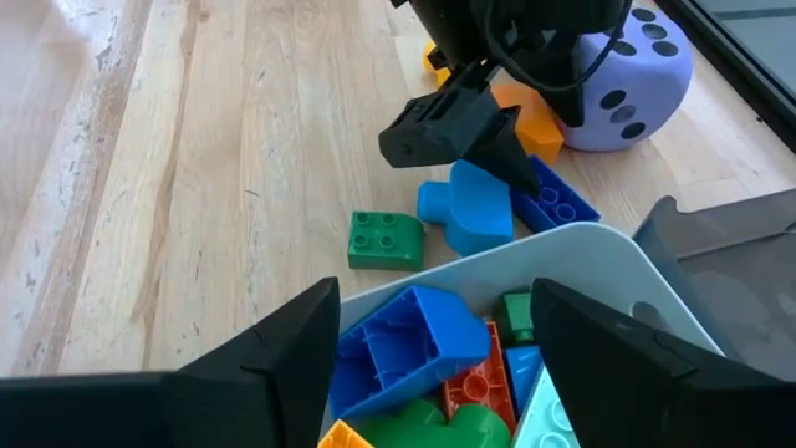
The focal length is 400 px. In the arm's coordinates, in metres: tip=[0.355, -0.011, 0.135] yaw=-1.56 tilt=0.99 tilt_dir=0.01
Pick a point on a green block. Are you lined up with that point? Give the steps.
Green block: at (516, 315)
Where the gripper would land if lowered vertically: (425, 363)
Gap right in the image ~ 0.050 m
Gap up in the image ~ 0.035 m
Image right, in the arm's axes = (cos(yaw), sin(yaw)) = (cos(-1.56), sin(-1.56)) = (0.011, -1.000)
Image up, in the arm's axes = (-sin(yaw), cos(yaw)) = (1.000, 0.011)
Move = gap right * image right + gap up * image up = 0.050 * (0.011, -1.000) + 0.035 * (1.000, 0.011) = (0.036, -0.050) m
New position = tip + move = (0.355, -0.011) + (0.036, -0.050) = (0.391, -0.061) m
Distance to move = sqrt(0.036**2 + (-0.050)**2) = 0.062 m
Lined up (within 0.02 m)? 0.062 >= 0.02, so no
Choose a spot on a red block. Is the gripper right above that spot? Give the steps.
Red block: at (479, 381)
Where the gripper would land if lowered vertically: (425, 363)
Gap right in the image ~ 0.027 m
Gap up in the image ~ 0.003 m
Image right, in the arm's axes = (cos(yaw), sin(yaw)) = (cos(-1.56), sin(-1.56)) = (0.011, -1.000)
Image up, in the arm's axes = (-sin(yaw), cos(yaw)) = (1.000, 0.011)
Move = gap right * image right + gap up * image up = 0.027 * (0.011, -1.000) + 0.003 * (1.000, 0.011) = (0.003, -0.027) m
New position = tip + move = (0.355, -0.011) + (0.003, -0.027) = (0.358, -0.038) m
Distance to move = sqrt(0.003**2 + (-0.027)**2) = 0.027 m
Lined up (within 0.02 m)? 0.027 >= 0.02, so no
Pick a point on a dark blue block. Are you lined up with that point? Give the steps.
Dark blue block: at (555, 198)
Where the gripper would land if lowered vertically: (425, 363)
Gap right in the image ~ 0.091 m
Gap up in the image ~ 0.121 m
Image right, in the arm's axes = (cos(yaw), sin(yaw)) = (cos(-1.56), sin(-1.56)) = (0.011, -1.000)
Image up, in the arm's axes = (-sin(yaw), cos(yaw)) = (1.000, 0.011)
Move = gap right * image right + gap up * image up = 0.091 * (0.011, -1.000) + 0.121 * (1.000, 0.011) = (0.122, -0.090) m
New position = tip + move = (0.355, -0.011) + (0.122, -0.090) = (0.477, -0.101) m
Distance to move = sqrt(0.122**2 + (-0.090)**2) = 0.152 m
Lined up (within 0.02 m)? 0.152 >= 0.02, so no
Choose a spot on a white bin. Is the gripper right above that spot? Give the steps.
White bin: at (597, 269)
Where the gripper would land if lowered vertically: (425, 363)
Gap right in the image ~ 0.088 m
Gap up in the image ~ 0.051 m
Image right, in the arm's axes = (cos(yaw), sin(yaw)) = (cos(-1.56), sin(-1.56)) = (0.011, -1.000)
Image up, in the arm's axes = (-sin(yaw), cos(yaw)) = (1.000, 0.011)
Move = gap right * image right + gap up * image up = 0.088 * (0.011, -1.000) + 0.051 * (1.000, 0.011) = (0.052, -0.087) m
New position = tip + move = (0.355, -0.011) + (0.052, -0.087) = (0.407, -0.098) m
Distance to move = sqrt(0.052**2 + (-0.087)**2) = 0.101 m
Lined up (within 0.02 m)? 0.101 >= 0.02, so no
